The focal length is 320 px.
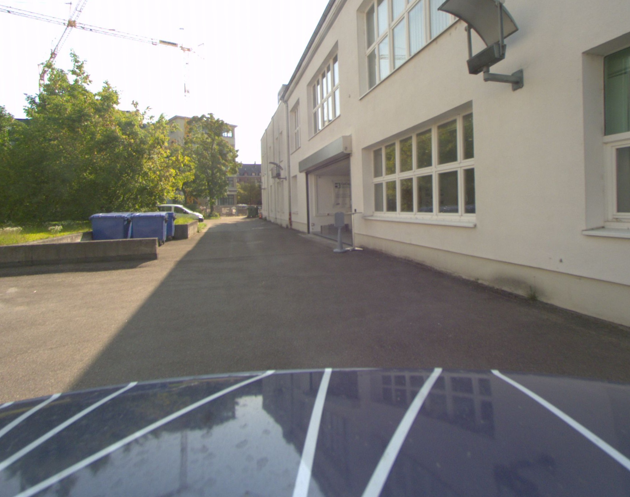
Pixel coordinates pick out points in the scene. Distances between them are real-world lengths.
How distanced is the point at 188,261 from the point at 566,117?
9543 millimetres

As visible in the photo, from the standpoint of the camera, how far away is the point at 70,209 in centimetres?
1550

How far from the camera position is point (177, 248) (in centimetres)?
1344

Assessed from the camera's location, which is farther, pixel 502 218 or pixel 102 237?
pixel 102 237

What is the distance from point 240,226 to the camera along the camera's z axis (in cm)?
2617

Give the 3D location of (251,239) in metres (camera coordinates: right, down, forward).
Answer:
(-3.09, -0.52, 16.32)

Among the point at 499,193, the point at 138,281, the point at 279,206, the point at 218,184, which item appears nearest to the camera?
the point at 499,193

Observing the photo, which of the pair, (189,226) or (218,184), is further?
(218,184)

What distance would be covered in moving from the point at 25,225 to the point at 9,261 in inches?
373

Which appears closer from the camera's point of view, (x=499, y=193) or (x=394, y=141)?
(x=499, y=193)

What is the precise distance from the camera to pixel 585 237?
11.9ft

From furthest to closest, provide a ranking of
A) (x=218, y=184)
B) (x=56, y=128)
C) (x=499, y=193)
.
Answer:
(x=218, y=184) → (x=56, y=128) → (x=499, y=193)

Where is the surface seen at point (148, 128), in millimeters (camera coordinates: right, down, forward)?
(-9696, -7068, 18757)

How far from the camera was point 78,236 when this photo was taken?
1275cm

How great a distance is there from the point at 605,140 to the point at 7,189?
64.4 ft

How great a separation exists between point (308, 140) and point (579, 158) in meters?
13.3

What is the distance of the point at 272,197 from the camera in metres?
29.4

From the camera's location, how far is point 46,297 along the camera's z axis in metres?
6.63

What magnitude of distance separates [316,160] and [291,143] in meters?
7.81

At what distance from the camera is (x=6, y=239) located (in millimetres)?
9015

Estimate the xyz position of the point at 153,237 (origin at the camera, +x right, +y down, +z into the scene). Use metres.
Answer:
(-6.24, -0.48, 13.01)

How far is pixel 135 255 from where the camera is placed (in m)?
8.78

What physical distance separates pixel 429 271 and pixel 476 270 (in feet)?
4.53
